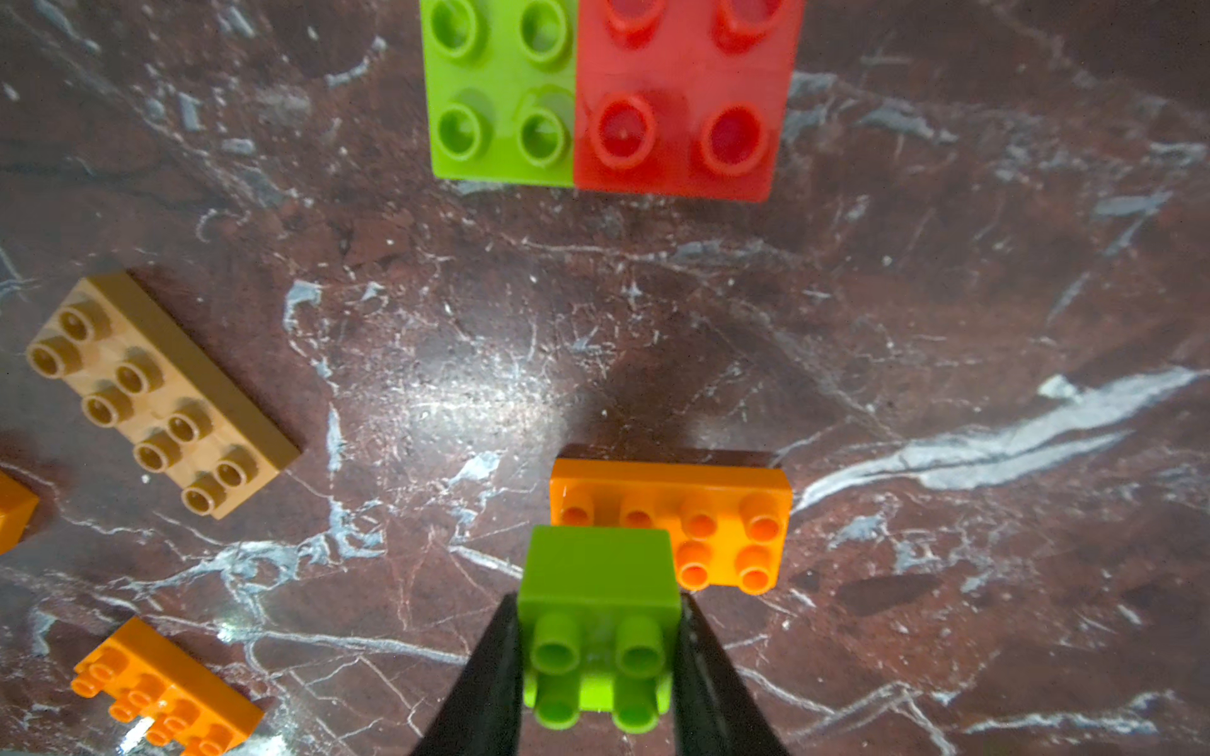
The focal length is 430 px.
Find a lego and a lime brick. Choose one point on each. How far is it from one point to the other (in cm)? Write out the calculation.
Lego: pixel (111, 344), depth ≈ 11.1 cm
Lime brick: pixel (599, 600), depth ≈ 8.3 cm
Difference across the image ≈ 13.7 cm
Depth difference = 11.1 − 8.3 = 2.8 cm
Straight-line distance = √(difference across the image² + depth difference²) = √(13.7² + 2.8²) = 14.0 cm
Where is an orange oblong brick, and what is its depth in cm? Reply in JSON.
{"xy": [157, 683], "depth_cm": 16.4}
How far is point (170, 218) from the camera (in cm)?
10.8
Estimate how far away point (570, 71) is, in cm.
8.0
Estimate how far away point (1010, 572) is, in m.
0.124
